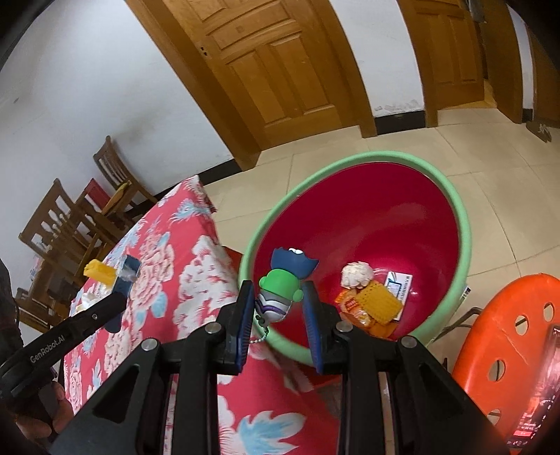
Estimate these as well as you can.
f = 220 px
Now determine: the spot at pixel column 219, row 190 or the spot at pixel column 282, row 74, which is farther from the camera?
That would be the spot at pixel column 219, row 190.
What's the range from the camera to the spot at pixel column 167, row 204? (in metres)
I'd estimate 0.412 meters.
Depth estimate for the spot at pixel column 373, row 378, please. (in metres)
The camera is 0.050 meters from the spot at pixel column 373, row 378.
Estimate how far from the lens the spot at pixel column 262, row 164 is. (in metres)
Maybe 1.497 meters.
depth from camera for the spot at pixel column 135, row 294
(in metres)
The spot at pixel column 135, row 294 sits about 0.266 meters away.
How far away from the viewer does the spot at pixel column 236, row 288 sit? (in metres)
It's about 0.214 meters away.
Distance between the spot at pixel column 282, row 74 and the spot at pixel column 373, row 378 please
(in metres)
roughly 1.507 meters
